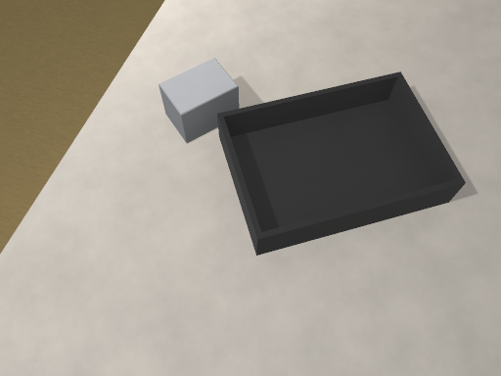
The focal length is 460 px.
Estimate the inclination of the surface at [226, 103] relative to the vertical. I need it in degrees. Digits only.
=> 0
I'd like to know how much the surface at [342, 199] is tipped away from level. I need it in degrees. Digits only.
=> 0
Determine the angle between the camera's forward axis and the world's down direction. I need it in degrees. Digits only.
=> 28
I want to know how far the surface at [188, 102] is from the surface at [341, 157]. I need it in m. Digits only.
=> 0.19
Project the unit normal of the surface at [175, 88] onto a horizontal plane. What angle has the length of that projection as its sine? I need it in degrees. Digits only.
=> 0
